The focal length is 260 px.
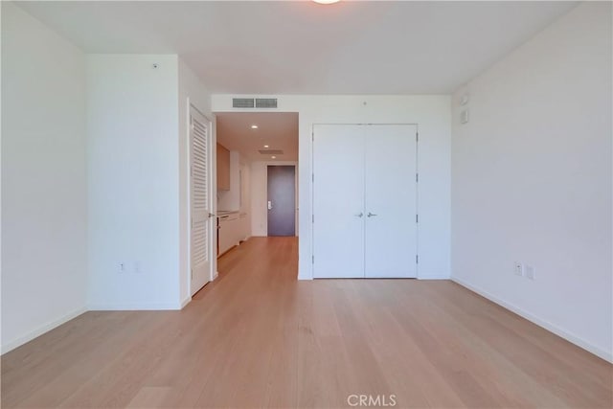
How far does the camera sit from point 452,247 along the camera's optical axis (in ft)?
12.3

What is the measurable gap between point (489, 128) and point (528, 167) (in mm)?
703

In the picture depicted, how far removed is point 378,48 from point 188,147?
7.20ft

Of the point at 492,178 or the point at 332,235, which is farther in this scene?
the point at 332,235

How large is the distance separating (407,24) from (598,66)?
137cm

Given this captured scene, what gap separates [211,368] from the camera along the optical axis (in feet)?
5.74

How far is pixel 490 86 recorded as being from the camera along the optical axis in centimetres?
293

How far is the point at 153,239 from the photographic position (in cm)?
270

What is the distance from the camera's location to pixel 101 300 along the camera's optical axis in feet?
8.81

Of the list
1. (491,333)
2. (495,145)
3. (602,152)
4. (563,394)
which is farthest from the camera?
(495,145)

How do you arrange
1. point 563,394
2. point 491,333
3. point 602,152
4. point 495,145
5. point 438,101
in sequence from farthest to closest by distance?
point 438,101 → point 495,145 → point 491,333 → point 602,152 → point 563,394

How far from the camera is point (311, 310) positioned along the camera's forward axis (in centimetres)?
269

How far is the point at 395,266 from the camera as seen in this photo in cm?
380

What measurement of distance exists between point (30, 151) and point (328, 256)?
3245mm

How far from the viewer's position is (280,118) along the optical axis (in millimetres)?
3977

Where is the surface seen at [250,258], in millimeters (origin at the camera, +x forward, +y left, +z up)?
(5152, 1090, -1043)

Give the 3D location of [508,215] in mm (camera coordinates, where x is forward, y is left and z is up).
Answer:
(2701, -2056, -117)

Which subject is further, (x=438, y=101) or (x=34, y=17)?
(x=438, y=101)

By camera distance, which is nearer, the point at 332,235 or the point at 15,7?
the point at 15,7

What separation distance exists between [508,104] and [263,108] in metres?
2.83

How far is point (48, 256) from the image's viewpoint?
225 cm

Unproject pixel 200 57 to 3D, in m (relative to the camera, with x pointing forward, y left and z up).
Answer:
(2.71, 1.08, 1.50)

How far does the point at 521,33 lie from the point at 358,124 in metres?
1.87
